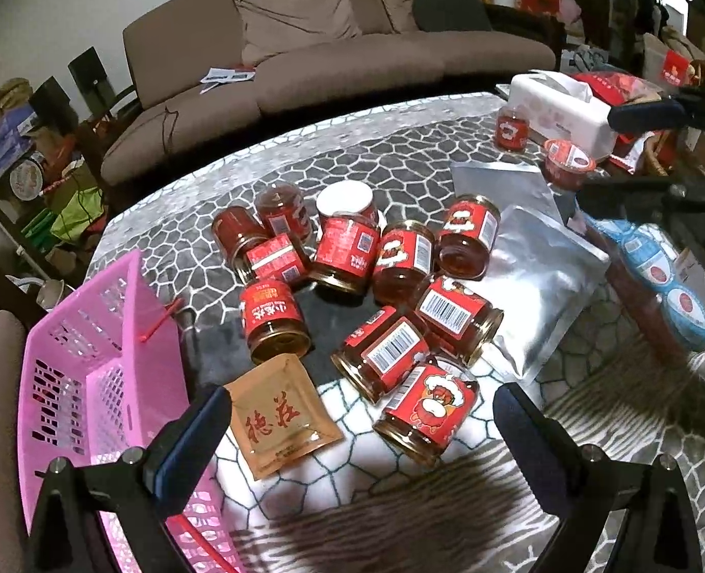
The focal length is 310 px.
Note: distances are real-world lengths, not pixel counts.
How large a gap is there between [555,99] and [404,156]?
23.8 centimetres

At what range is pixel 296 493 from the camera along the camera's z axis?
0.596ft

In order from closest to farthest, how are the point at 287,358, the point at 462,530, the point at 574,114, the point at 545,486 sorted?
the point at 545,486, the point at 462,530, the point at 287,358, the point at 574,114

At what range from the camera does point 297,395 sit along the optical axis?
20.0 centimetres

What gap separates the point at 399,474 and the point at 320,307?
6.00 inches

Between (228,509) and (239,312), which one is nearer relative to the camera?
(228,509)

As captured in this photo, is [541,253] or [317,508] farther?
[541,253]

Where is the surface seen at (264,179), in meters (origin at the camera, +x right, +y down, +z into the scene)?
(-0.122, -0.149, 0.406)

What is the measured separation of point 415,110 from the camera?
475mm

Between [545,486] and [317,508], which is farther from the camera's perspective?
[317,508]

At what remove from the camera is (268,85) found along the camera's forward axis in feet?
2.56

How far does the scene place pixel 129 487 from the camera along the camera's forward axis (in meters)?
0.05

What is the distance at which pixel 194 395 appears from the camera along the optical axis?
237mm

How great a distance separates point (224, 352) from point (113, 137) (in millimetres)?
1175

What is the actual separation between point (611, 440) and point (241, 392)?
0.943 feet

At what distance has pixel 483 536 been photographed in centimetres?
14.3

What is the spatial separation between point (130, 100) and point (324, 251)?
1.41 meters

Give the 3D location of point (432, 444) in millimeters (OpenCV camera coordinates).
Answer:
(46, 91, 161)

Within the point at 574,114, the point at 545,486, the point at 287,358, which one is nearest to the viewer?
the point at 545,486

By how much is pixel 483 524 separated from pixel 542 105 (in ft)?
1.59

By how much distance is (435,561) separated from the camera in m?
0.14

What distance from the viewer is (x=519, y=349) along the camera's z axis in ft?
0.71

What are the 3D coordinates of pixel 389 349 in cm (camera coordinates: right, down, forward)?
(2.3, 4.0, 19.4)
